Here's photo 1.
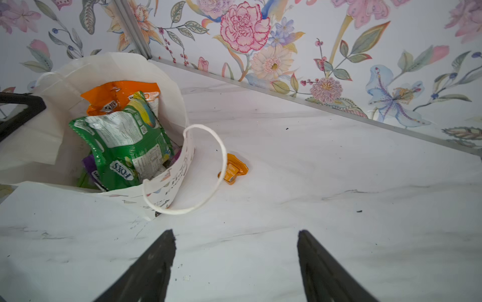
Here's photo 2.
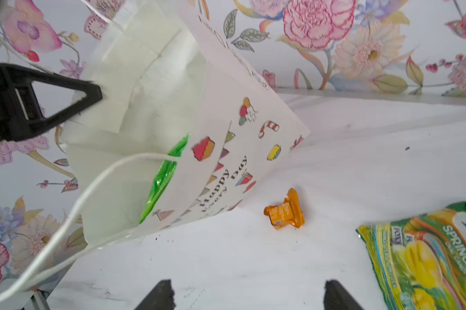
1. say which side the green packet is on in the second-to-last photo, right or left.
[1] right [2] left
2
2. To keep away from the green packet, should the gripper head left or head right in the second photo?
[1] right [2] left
2
